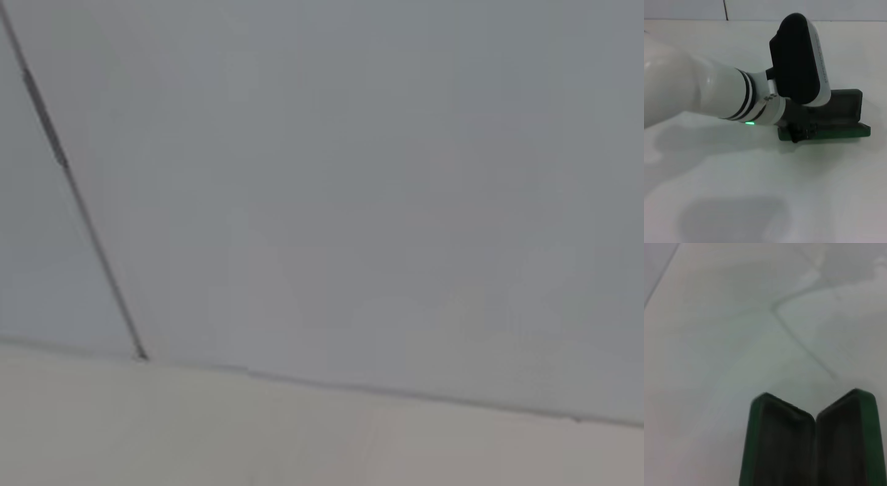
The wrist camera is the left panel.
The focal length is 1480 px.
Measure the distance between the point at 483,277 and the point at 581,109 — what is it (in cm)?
10.2

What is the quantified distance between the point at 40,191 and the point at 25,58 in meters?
0.076

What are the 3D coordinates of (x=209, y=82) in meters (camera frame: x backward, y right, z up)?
(-0.639, -0.047, 0.067)

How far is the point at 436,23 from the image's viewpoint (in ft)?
1.830

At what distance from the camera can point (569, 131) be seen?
553mm

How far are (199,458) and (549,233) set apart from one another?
21.6 centimetres

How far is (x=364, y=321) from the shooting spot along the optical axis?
67.5 cm

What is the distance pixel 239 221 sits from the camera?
2.226ft

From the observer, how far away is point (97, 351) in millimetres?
815

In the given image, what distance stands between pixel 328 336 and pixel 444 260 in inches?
3.57

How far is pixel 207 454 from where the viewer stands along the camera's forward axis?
0.704 metres

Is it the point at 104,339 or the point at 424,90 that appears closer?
the point at 424,90

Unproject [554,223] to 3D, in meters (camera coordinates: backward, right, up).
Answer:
(-0.582, 0.091, 0.008)

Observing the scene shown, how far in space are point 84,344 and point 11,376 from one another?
50 mm

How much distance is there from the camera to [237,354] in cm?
74.0

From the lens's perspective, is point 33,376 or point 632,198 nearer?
point 632,198

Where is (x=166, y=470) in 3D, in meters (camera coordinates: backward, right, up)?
(-0.702, -0.074, -0.107)

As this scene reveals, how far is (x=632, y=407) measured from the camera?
0.624 metres

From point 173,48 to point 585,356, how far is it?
216 mm

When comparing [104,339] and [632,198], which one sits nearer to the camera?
[632,198]

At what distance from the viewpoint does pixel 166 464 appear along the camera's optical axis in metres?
0.707
